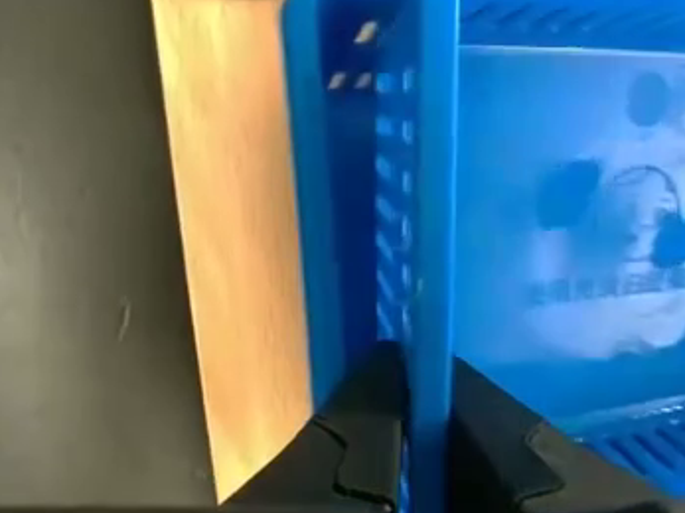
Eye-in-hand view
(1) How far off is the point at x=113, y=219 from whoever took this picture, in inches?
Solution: Roughly 11.7 in from the viewpoint.
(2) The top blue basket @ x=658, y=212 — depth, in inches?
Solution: The top blue basket @ x=658, y=212 sits about 7.7 in away.
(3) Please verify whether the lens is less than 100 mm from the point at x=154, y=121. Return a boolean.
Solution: False
